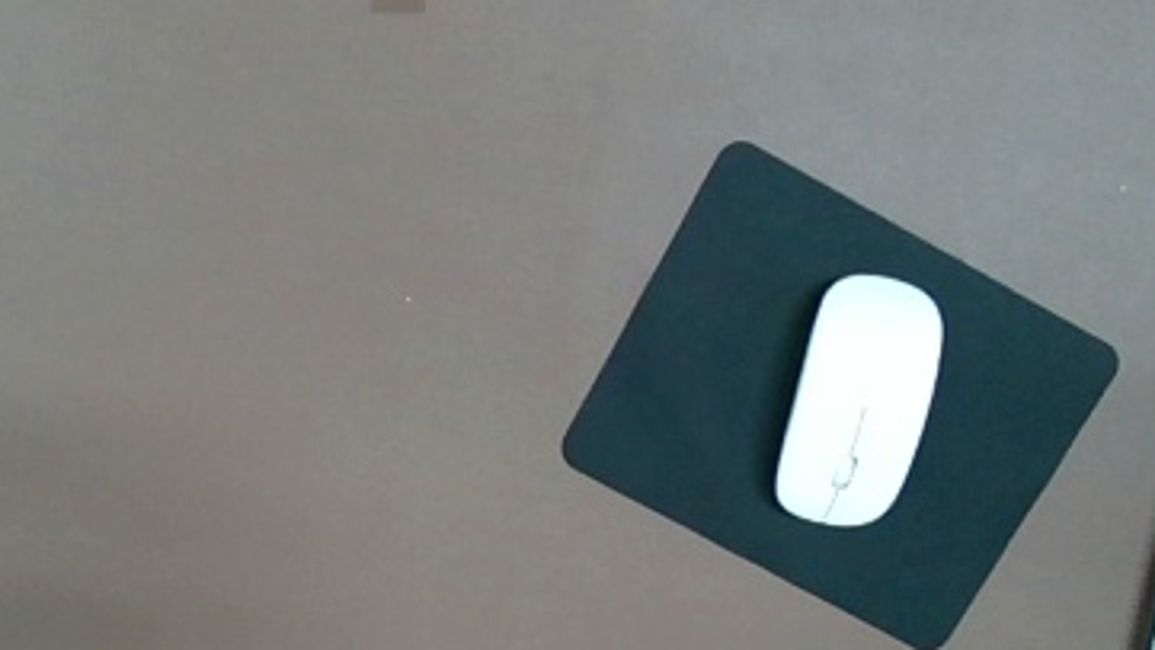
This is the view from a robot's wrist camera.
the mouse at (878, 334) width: 0.061 metres
